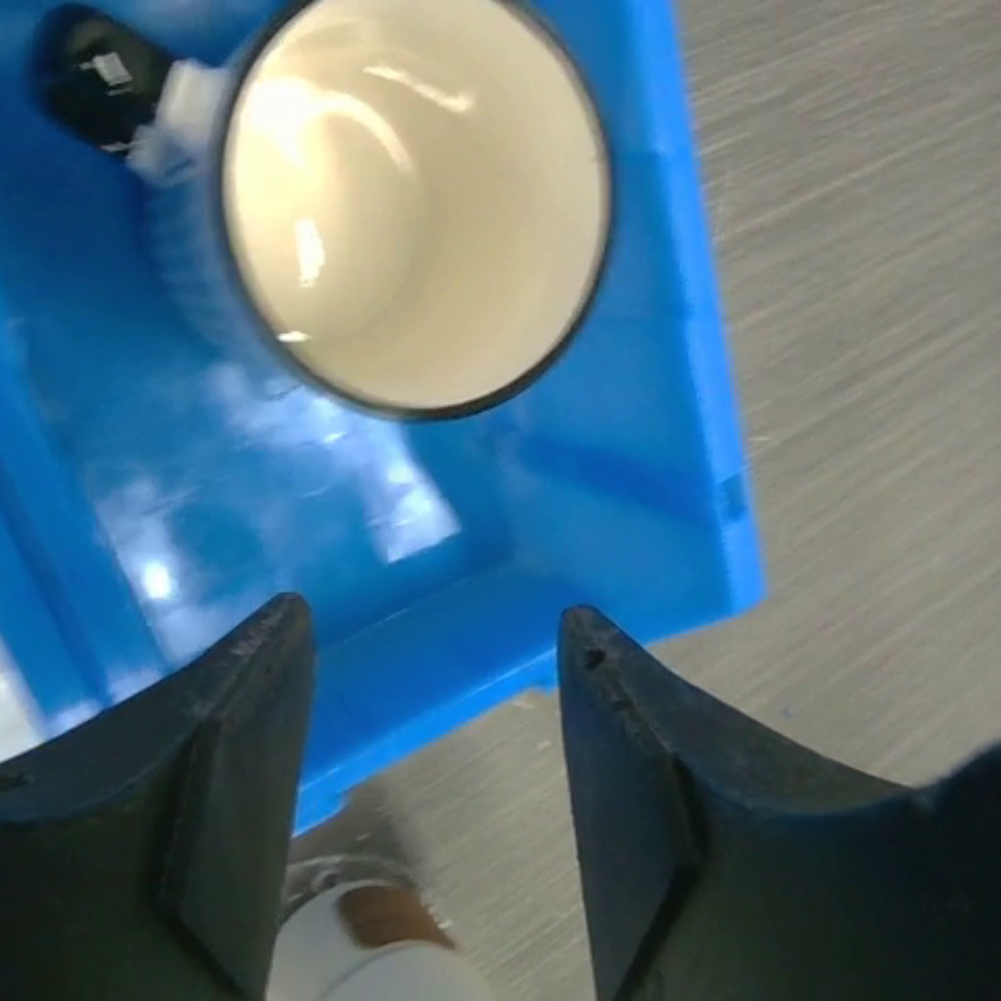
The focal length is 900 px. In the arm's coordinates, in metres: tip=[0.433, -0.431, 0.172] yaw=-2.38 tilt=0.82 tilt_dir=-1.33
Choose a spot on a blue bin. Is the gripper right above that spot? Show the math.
Blue bin: pixel (161, 491)
Going straight down, the gripper lands at: (222, 489)
Error right in the picture ≈ -0.018 m
Error up in the picture ≈ 0.002 m
Picture right, in the arm's axes = (cos(yaw), sin(yaw)) = (cos(-2.38), sin(-2.38)) = (-0.724, -0.690)
Picture up, in the arm's axes = (-sin(yaw), cos(yaw)) = (0.690, -0.724)
Move = error right * picture right + error up * picture up = -0.018 * (-0.724, -0.690) + 0.002 * (0.690, -0.724) = (0.014, 0.011) m
New position = tip + move = (0.433, -0.431) + (0.014, 0.011) = (0.447, -0.420) m
Length of the move = sqrt(0.014^2 + 0.011^2) = 0.018 m
Lined up (within 0.02 m)? 0.018 < 0.02, so yes
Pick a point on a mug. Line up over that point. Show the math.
Mug: pixel (376, 165)
Going straight down, the gripper lands at: (222, 489)
Error right in the picture ≈ 0.043 m
Error up in the picture ≈ 0.093 m
Picture right, in the arm's axes = (cos(yaw), sin(yaw)) = (cos(-2.38), sin(-2.38)) = (-0.724, -0.690)
Picture up, in the arm's axes = (-sin(yaw), cos(yaw)) = (0.690, -0.724)
Move = error right * picture right + error up * picture up = 0.043 * (-0.724, -0.690) + 0.093 * (0.690, -0.724) = (0.033, -0.097) m
New position = tip + move = (0.433, -0.431) + (0.033, -0.097) = (0.466, -0.528) m
Length of the move = sqrt(0.033^2 + (-0.097)^2) = 0.102 m
Lined up already (within 0.02 m)? 0.102 >= 0.02, so no
